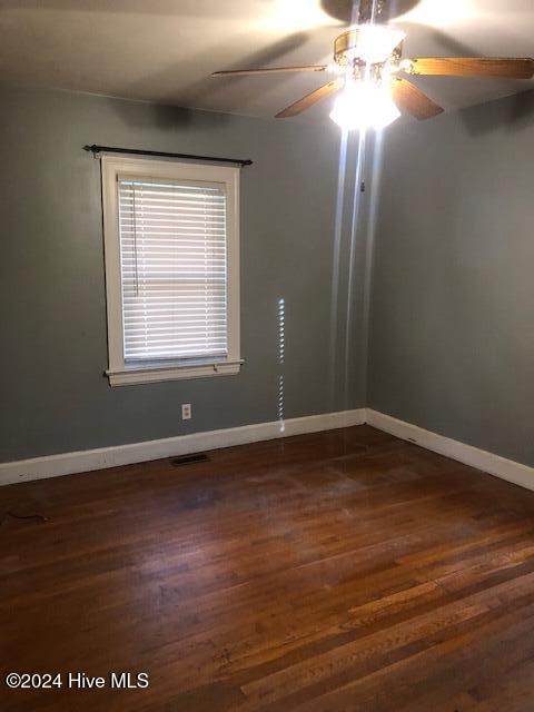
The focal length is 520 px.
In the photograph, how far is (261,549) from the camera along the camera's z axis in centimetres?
259

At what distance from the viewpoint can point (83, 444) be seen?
3.51 m

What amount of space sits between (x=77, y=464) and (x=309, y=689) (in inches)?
89.6

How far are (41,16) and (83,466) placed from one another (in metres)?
2.56

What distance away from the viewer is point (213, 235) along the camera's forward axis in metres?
3.72

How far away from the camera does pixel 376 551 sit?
8.48 ft

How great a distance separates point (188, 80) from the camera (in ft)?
9.80

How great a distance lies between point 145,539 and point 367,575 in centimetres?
114

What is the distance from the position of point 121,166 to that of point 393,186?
2102 millimetres

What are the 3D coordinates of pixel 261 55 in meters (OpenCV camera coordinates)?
(-0.03, -1.52, 2.62)

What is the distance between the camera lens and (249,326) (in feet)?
13.0

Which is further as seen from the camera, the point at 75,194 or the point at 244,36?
the point at 75,194

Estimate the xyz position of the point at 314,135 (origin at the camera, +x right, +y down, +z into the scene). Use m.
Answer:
(0.36, -1.69, 3.97)

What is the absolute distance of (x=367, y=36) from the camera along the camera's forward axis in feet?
6.55

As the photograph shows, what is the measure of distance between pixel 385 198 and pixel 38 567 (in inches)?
139

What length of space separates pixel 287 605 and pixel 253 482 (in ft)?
4.06

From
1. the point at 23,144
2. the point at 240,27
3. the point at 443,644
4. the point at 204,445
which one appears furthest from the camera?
the point at 204,445

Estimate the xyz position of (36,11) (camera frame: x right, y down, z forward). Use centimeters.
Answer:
(-96, -143, 216)

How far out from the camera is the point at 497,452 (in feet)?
11.4

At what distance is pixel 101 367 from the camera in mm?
3498

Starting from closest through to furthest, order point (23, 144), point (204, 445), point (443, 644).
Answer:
point (443, 644) → point (23, 144) → point (204, 445)

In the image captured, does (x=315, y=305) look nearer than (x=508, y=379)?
No

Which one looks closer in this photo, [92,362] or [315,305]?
[92,362]
